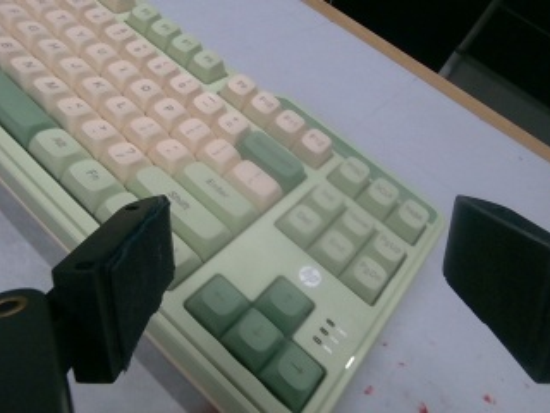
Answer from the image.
estimated 3D distance, the arrow keys at pixel (x=260, y=331) to pixel (x=526, y=164) (cm)	34
line length pixel (x=171, y=317) to pixel (x=246, y=184) (cm)	7
pixel (x=40, y=241) to pixel (x=62, y=69) dist (cm)	9
